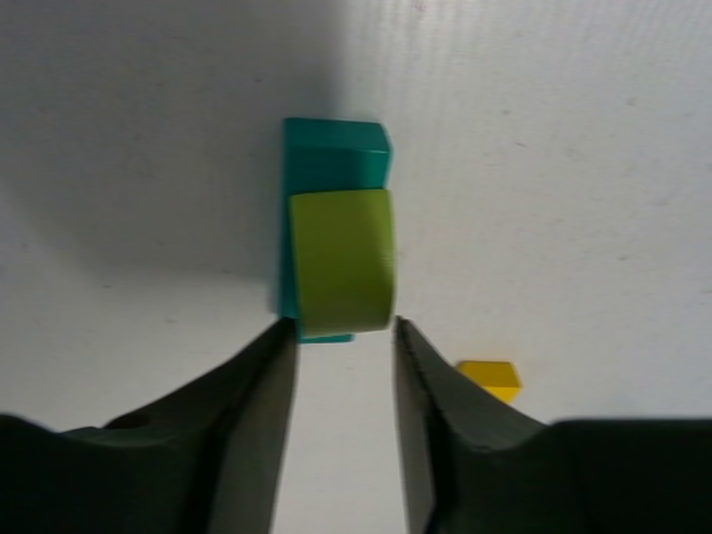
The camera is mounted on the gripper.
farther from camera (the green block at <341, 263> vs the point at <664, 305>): point at <664, 305>
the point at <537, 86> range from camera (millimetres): 126
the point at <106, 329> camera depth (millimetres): 170
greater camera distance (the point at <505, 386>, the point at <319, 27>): point at <505, 386>
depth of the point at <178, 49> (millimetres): 109
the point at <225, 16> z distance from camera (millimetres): 106
